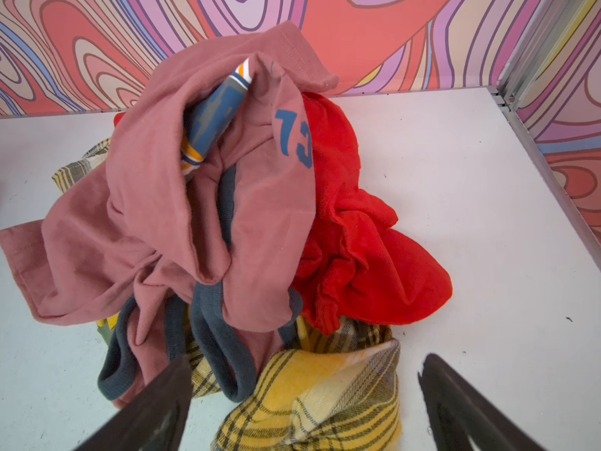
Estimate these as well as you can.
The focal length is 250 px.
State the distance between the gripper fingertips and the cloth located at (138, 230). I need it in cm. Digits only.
14.8
